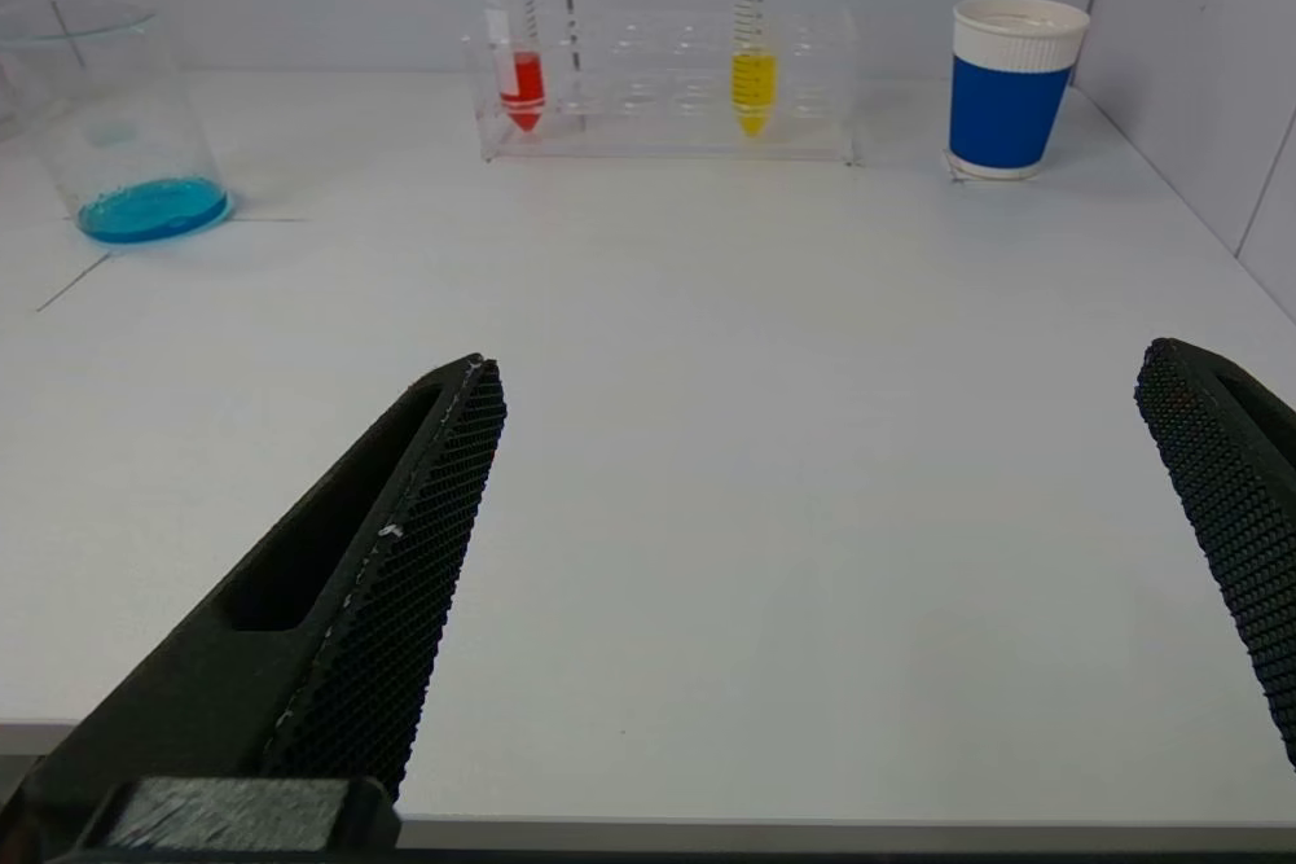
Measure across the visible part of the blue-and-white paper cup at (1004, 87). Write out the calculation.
Physical size ≈ 6.3 cm
Edge pixels: (953, 85), (1063, 91)
Apparent size = sqrt((1063 - 953)^2 + (91 - 85)^2) = 110 px
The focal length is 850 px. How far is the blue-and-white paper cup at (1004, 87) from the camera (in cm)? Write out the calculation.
Distance = focal length * physical size / apparent size = 850 * 6.3 / 110 = 48.7 cm
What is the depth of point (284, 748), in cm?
6.7
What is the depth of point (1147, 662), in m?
0.253
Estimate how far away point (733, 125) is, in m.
0.539
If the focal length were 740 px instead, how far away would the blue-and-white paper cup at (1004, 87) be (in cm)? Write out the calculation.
Distance = focal length * physical size / apparent size = 740 * 6.3 / 110 = 42.4 cm
